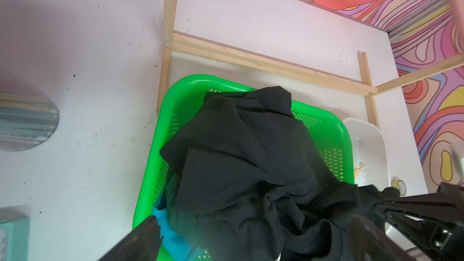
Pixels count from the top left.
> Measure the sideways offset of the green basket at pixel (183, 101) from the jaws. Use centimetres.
For the green basket at pixel (183, 101): 11.3cm to the left.
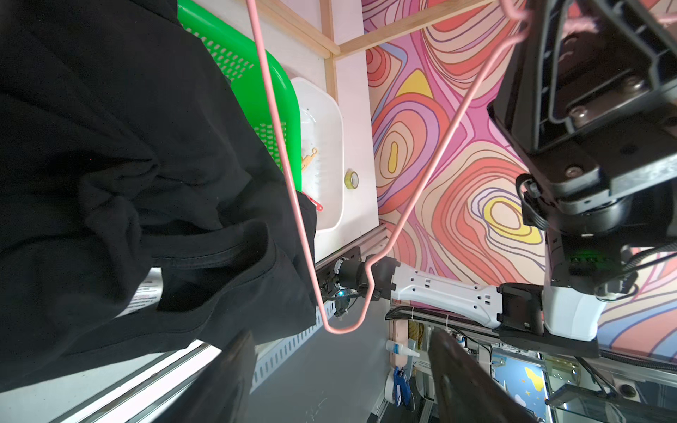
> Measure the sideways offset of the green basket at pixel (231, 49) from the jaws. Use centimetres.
For the green basket at pixel (231, 49): 12.1cm to the left.
